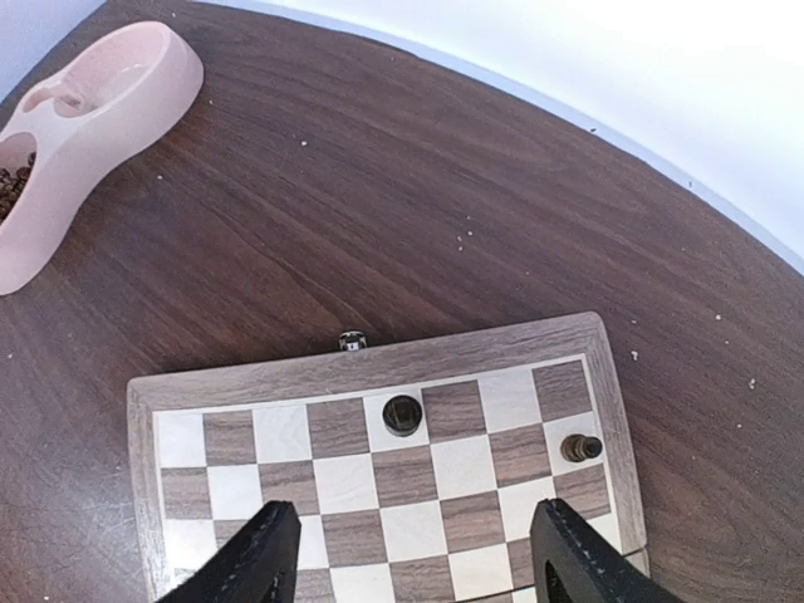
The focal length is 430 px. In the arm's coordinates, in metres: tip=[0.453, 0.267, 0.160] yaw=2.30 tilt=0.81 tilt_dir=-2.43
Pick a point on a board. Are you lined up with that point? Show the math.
Board: pixel (420, 515)
Spot straight below the gripper: (412, 495)
Error right in the image ≈ 0.003 m
Error up in the image ≈ -0.011 m
Image right, in the arm's axes = (cos(yaw), sin(yaw)) = (cos(2.30), sin(2.30)) = (-0.666, 0.746)
Image up, in the arm's axes = (-sin(yaw), cos(yaw)) = (-0.746, -0.666)
Move = error right × image right + error up × image up = 0.003 × (-0.666, 0.746) + (-0.011) × (-0.746, -0.666) = (0.006, 0.010) m
New position = tip + move = (0.453, 0.267) + (0.006, 0.010) = (0.459, 0.277) m
Length of the move = √(0.006² + 0.010²) = 0.012 m
Lined up (within 0.02 m)? 0.012 < 0.02, so yes
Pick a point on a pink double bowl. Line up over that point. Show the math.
Pink double bowl: pixel (98, 112)
Spot straight below the gripper: (412, 495)
Error right in the image ≈ -0.249 m
Error up in the image ≈ 0.257 m
Image right, in the arm's axes = (cos(yaw), sin(yaw)) = (cos(2.30), sin(2.30)) = (-0.666, 0.746)
Image up, in the arm's axes = (-sin(yaw), cos(yaw)) = (-0.746, -0.666)
Move = error right × image right + error up × image up = -0.249 × (-0.666, 0.746) + 0.257 × (-0.746, -0.666) = (-0.026, -0.357) m
New position = tip + move = (0.453, 0.267) + (-0.026, -0.357) = (0.427, -0.090) m
Length of the move = √((-0.026)² + (-0.357)²) = 0.358 m
Lined up already (within 0.02 m)? 0.358 ≥ 0.02, so no
